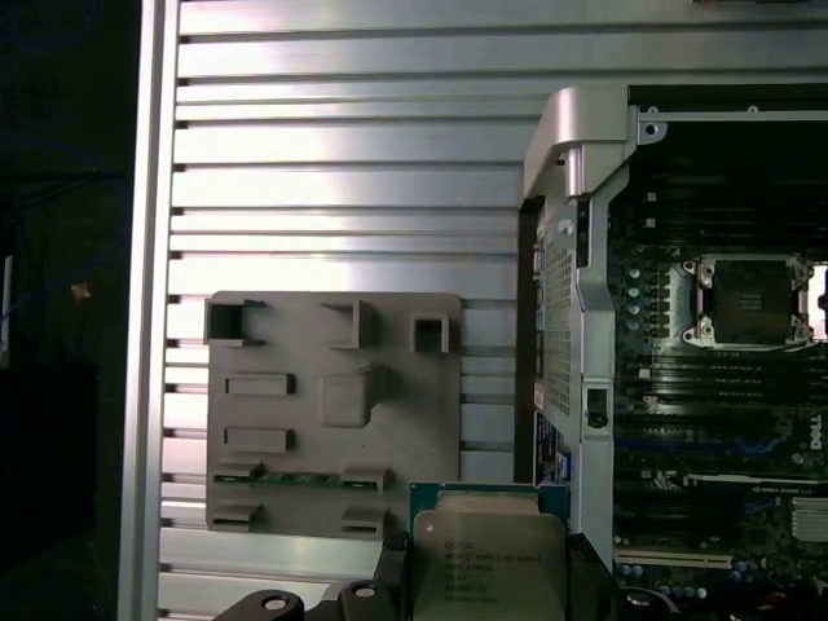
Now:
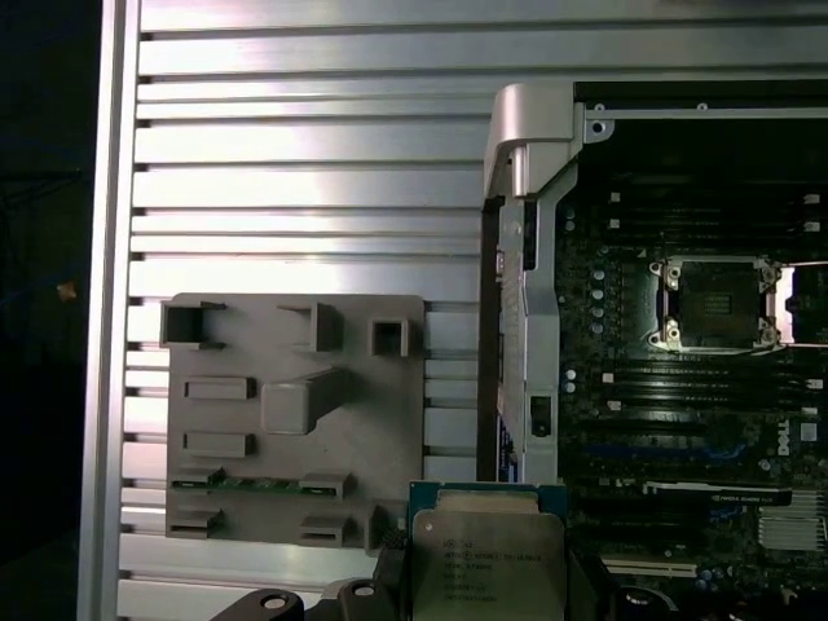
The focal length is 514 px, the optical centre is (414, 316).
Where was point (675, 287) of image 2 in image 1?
[709, 285]
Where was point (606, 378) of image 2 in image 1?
[642, 374]
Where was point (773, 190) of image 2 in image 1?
[805, 190]
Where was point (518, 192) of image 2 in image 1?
[572, 191]
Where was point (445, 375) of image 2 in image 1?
[481, 372]
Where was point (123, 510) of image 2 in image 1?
[163, 504]
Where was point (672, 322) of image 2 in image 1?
[705, 319]
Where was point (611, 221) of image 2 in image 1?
[647, 221]
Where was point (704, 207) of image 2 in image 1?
[737, 207]
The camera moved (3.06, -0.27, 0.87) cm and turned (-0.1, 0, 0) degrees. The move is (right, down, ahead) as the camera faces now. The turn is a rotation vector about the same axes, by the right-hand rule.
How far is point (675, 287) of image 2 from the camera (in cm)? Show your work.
Match in image 1: (709, 285)
Lens distortion: small
With the camera's turn undone = (709, 285) rotated by (0.1, 0, 0) degrees = (709, 284)
Disparity in x = 709 - 675 = 34 px
Pixels from centre = 709 - 414 = 295 px
Depth = (focal length * move right - pixels from centre * move ahead) / disparity = (514 * 3.06 - 295 * 0.87) / 34 = (1572.84 - 256.65) / 34 = 1316.19 / 34 = 38.7 cm
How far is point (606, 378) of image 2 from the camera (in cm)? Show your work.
Match in image 1: (642, 374)
Lens distortion: small
With the camera's turn undone = (642, 374) rotated by (0.1, 0, 0) degrees = (642, 373)
Disparity in x = 642 - 606 = 36 px
Pixels from centre = 642 - 414 = 228 px
Depth = (focal length * move right - pixels from centre * move ahead) / disparity = (514 * 3.06 - 228 * 0.87) / 36 = (1572.84 - 198.36) / 36 = 1374.48 / 36 = 38.2 cm
